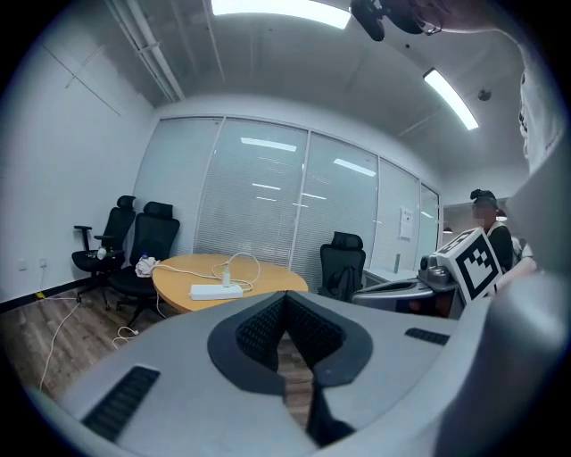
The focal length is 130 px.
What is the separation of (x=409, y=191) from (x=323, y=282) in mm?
2046

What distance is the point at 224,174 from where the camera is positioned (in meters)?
1.340

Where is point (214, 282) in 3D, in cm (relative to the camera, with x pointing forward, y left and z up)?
(62.5, 36.9, -29.6)

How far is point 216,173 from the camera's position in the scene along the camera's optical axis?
4.359ft

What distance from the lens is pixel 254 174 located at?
1.384 meters

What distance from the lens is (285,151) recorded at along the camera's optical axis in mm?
1433

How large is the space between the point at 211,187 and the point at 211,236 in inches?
20.44

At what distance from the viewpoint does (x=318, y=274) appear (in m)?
1.455

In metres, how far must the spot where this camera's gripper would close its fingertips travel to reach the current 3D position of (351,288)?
1.209

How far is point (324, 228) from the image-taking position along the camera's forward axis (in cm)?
147.3

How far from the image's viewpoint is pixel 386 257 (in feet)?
5.249

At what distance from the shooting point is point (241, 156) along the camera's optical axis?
1368mm

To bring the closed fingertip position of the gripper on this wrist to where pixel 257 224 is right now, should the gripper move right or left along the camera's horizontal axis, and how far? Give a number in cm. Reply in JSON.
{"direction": "left", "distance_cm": 29.9}

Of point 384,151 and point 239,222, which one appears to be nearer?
point 239,222

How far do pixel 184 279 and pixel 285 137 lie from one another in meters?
1.667

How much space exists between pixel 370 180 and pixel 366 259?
1042mm

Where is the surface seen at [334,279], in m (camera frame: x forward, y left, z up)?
(1.146, -0.447, -0.495)

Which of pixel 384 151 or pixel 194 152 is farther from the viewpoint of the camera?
pixel 384 151

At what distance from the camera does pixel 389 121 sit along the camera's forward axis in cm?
163.5

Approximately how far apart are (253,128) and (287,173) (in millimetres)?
726

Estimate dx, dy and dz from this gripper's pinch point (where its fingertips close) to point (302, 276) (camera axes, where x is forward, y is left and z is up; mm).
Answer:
(1318, -176, -504)

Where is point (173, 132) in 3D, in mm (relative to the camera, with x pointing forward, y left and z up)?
(1251, 1476, 1236)

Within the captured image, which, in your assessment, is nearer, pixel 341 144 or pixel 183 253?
pixel 183 253

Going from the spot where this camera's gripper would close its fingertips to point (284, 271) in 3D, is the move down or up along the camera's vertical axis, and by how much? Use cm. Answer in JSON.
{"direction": "down", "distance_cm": 33.6}

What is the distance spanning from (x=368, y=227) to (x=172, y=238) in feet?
7.469
